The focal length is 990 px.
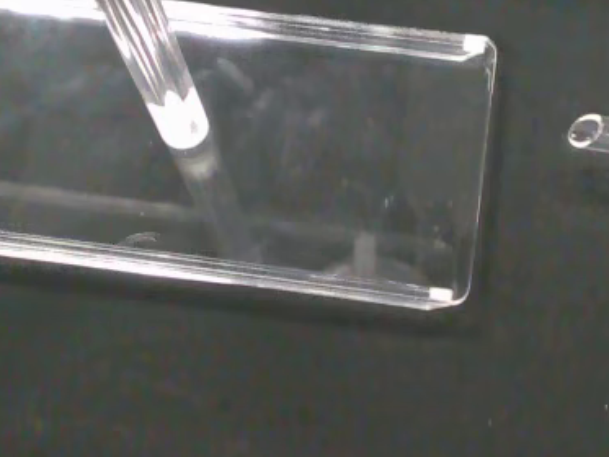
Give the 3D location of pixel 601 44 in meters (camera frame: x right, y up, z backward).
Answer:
(0.102, 0.063, -0.336)

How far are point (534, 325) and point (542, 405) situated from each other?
24 mm

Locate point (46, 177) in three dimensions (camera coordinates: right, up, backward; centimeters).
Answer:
(-8.4, 1.7, -33.3)

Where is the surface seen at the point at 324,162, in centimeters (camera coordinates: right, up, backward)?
(0.6, 2.2, -32.7)

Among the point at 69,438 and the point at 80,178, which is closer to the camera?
the point at 69,438

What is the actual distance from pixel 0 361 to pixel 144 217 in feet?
0.199

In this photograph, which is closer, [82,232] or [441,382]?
[441,382]

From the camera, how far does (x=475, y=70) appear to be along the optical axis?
335mm

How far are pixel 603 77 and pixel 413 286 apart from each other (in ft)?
0.325

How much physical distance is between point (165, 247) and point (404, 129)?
0.087m

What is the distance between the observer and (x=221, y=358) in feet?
1.010

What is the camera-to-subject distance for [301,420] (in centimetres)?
29.9

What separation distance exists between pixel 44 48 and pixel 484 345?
18.1 centimetres

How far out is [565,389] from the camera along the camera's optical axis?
0.970 ft

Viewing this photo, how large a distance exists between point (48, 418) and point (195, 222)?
0.073 m

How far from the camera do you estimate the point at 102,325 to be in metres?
0.315

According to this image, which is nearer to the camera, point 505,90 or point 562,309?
point 562,309

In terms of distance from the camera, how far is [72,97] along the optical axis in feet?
1.125

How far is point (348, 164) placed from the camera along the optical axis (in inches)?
12.86

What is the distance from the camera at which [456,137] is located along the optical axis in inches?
12.88

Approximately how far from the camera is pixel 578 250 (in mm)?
311
